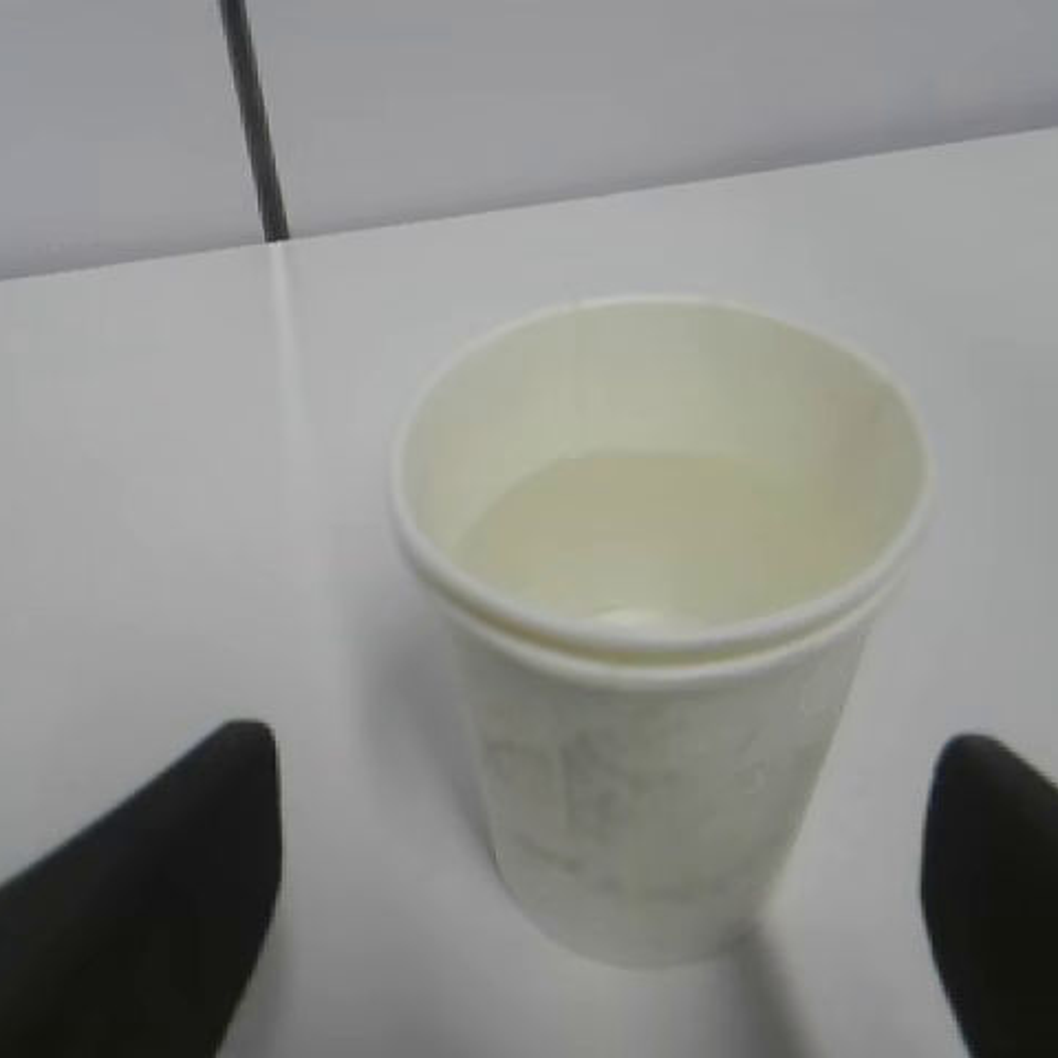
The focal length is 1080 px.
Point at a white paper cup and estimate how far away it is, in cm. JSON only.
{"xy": [660, 497], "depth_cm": 18.1}
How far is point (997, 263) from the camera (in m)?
0.356
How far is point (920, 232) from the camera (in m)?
0.374
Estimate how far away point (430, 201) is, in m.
0.390
